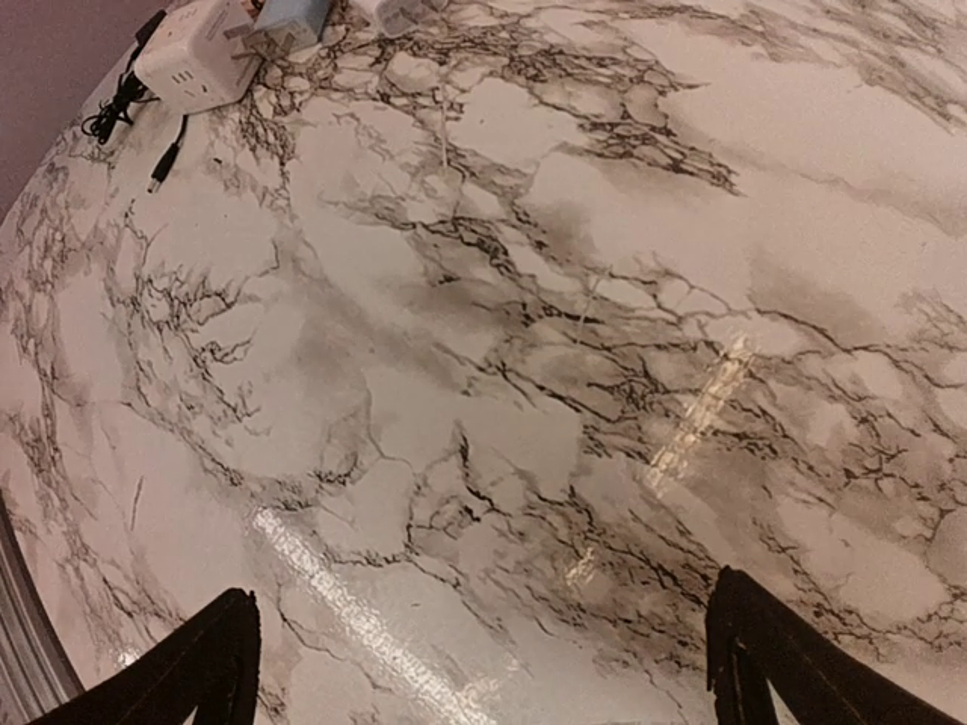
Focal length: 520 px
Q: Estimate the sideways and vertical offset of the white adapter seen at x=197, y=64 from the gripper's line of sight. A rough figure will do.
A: That's 15 cm to the left and 13 cm up.
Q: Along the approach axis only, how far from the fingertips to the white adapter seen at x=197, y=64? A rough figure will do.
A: The white adapter seen at x=197, y=64: 22 cm.
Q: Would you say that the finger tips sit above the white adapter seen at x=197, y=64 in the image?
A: No.
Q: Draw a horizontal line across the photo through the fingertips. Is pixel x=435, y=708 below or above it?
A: In the photo, pixel x=435, y=708 is below the fingertips.
